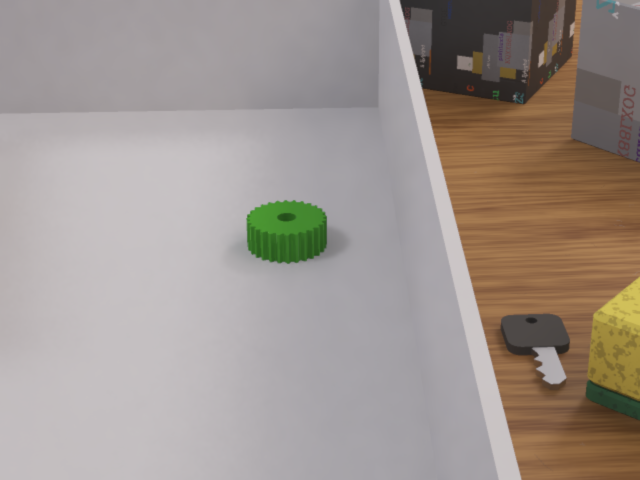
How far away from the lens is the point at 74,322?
1.389 feet

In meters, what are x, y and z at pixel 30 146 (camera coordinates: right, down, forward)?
(-0.131, -0.042, 0.563)

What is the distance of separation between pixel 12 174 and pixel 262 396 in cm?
20.6

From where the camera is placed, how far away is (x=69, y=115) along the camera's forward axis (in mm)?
597

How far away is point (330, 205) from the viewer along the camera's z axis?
0.504 metres

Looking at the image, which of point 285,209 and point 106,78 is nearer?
point 285,209

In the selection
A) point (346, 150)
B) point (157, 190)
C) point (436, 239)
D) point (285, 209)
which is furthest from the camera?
point (346, 150)

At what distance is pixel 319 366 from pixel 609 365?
3.56 inches

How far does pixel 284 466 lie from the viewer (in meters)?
0.351

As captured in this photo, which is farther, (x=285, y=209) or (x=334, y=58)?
(x=334, y=58)

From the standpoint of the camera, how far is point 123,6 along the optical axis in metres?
0.577

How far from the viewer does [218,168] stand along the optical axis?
0.538 meters

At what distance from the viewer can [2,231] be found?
0.486 m

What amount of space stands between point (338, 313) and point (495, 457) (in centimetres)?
19.3

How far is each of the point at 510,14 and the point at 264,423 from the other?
0.297 meters

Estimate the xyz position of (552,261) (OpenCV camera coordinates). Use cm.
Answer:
(8.7, 0.8, 46.5)

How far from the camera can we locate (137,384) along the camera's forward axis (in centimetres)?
38.9

